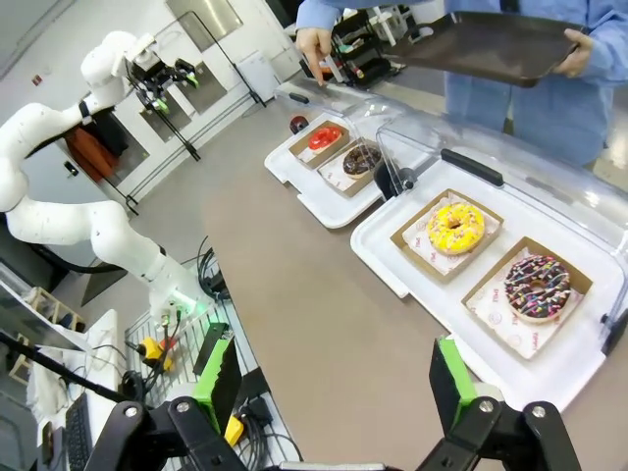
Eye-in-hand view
point (299, 130) vs point (265, 65) closest	point (299, 130)
point (299, 130) / point (565, 90) distance (inches)	28.5
point (352, 196) depth value (inches)	28.9
point-to-point distance point (375, 398)–point (265, 65) (inches)	151.9
